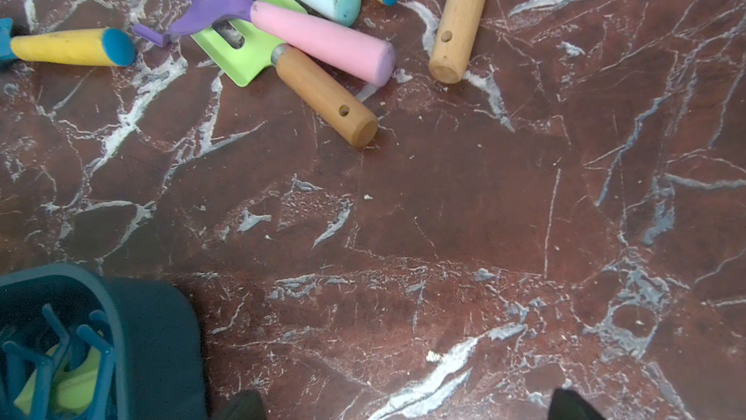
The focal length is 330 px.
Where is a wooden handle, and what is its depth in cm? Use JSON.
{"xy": [348, 116], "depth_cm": 20.2}
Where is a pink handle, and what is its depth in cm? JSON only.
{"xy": [351, 51], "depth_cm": 21.0}
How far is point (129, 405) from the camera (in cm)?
16.0
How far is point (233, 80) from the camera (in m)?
0.25
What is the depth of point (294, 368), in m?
0.21
